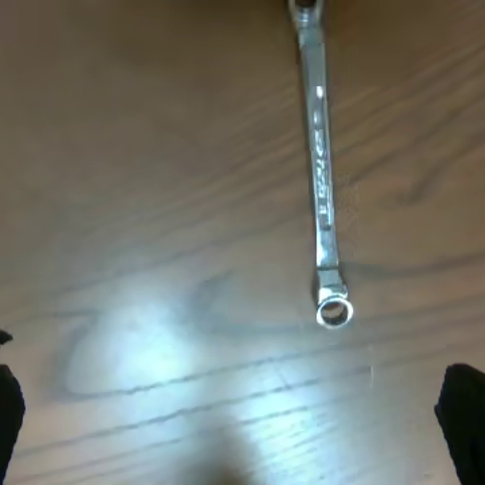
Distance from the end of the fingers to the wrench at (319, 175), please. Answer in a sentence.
The gap from the gripper tips to the wrench at (319, 175) is around 5.7 in.
